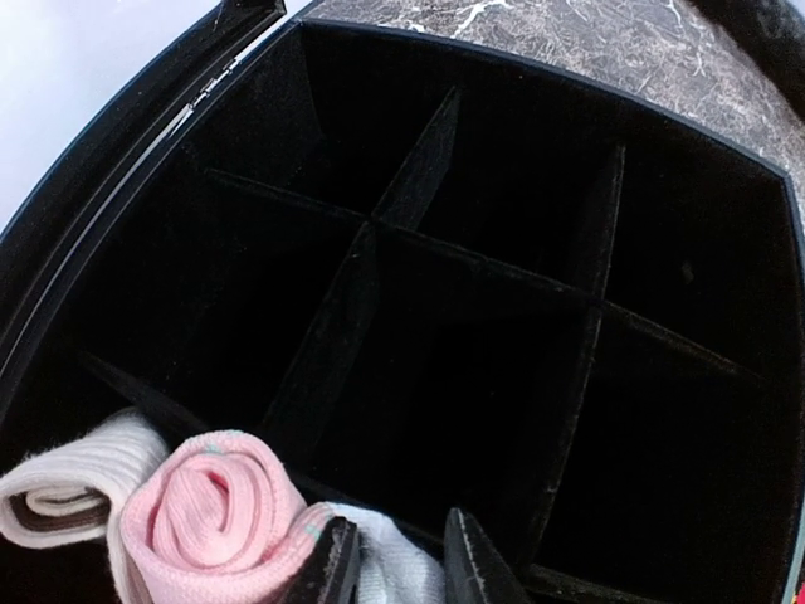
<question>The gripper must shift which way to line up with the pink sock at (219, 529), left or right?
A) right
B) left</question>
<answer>B) left</answer>
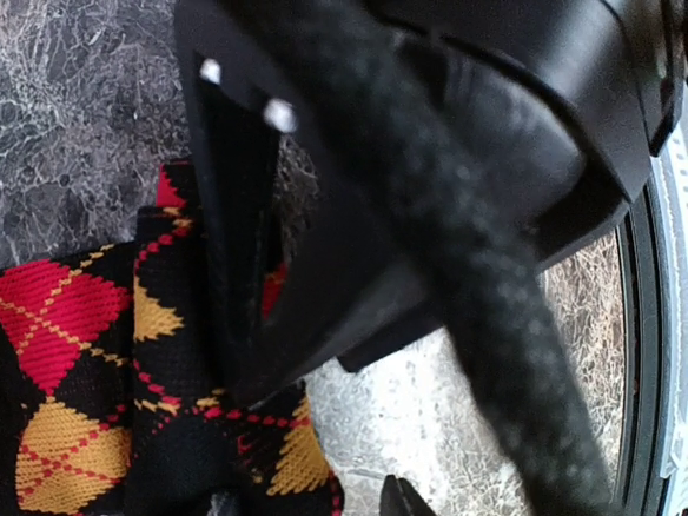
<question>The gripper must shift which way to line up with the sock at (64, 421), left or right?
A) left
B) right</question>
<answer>A) left</answer>
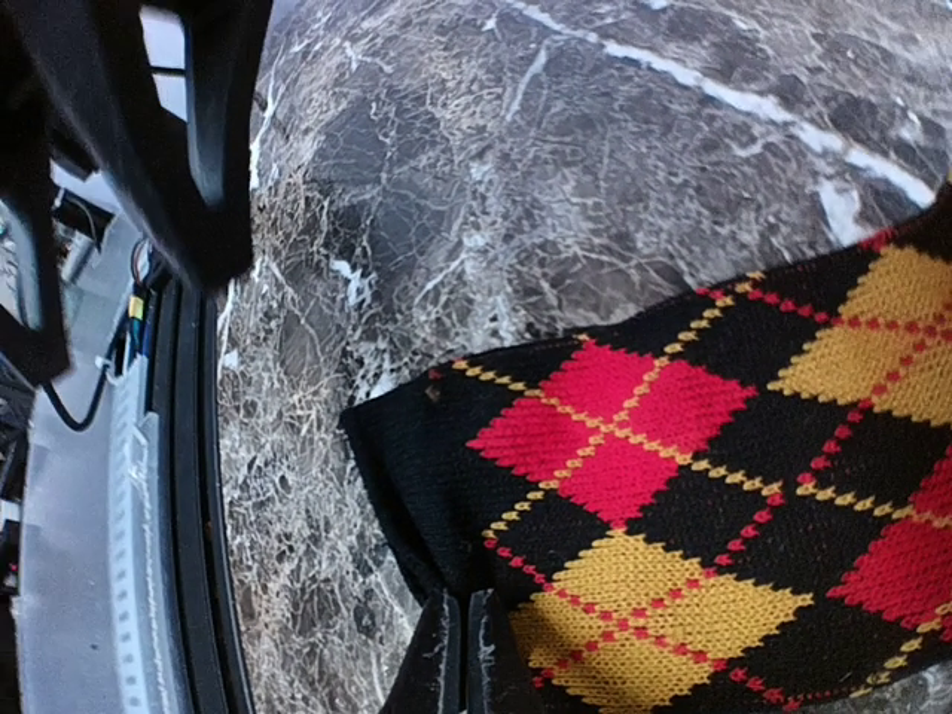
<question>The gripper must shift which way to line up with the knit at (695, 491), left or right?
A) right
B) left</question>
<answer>A) right</answer>
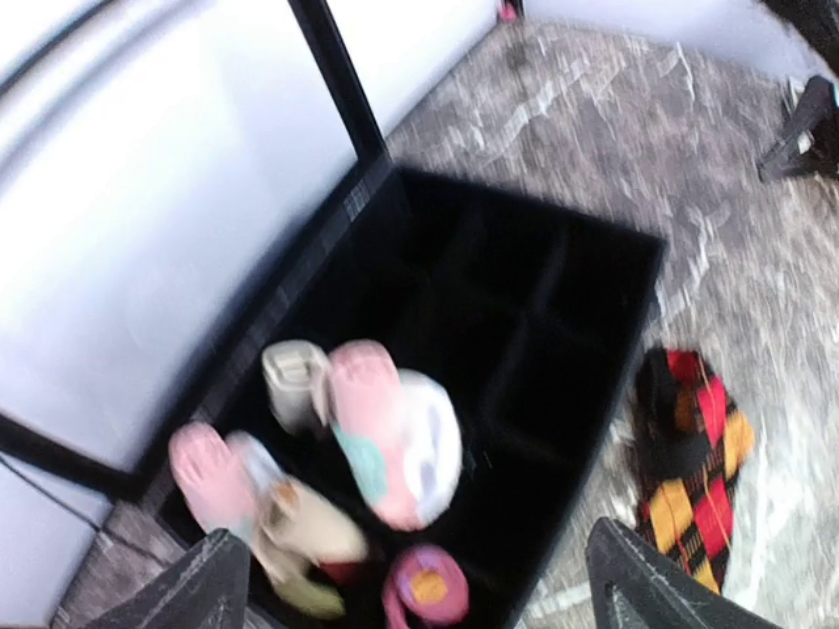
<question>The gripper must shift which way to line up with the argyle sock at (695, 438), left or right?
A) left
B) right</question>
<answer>B) right</answer>
